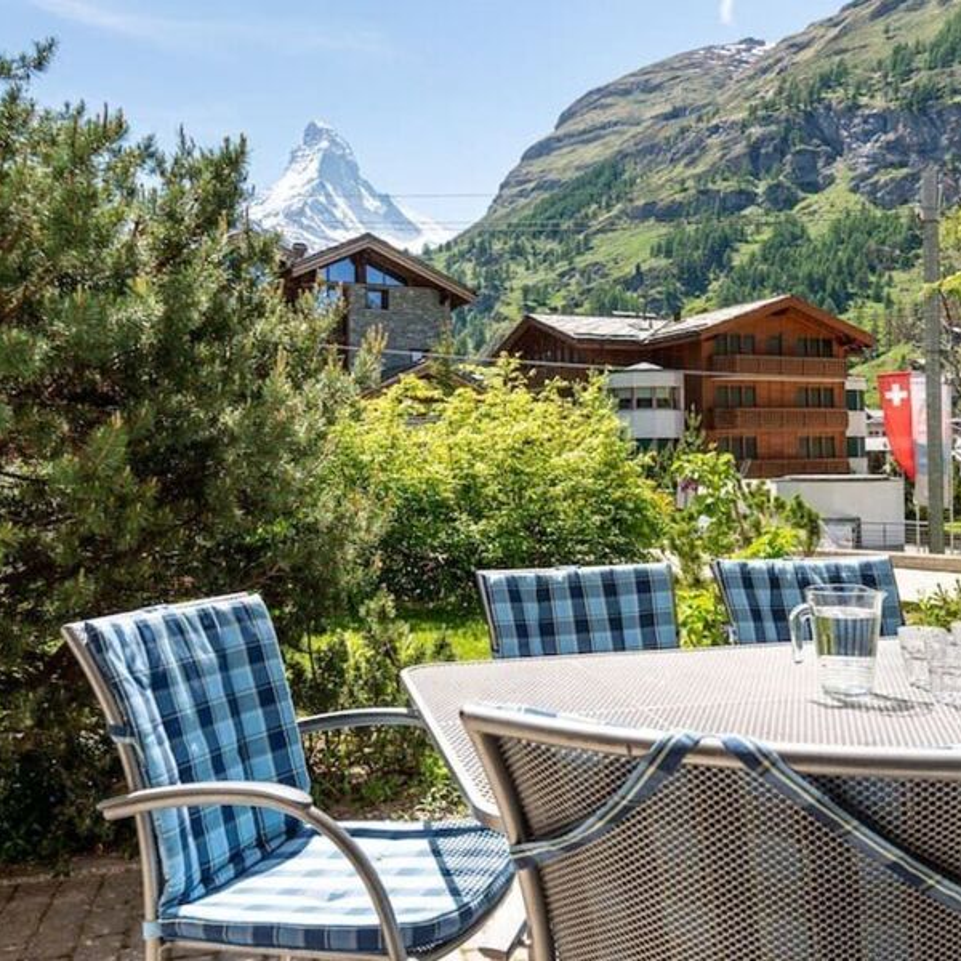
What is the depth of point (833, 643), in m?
1.924
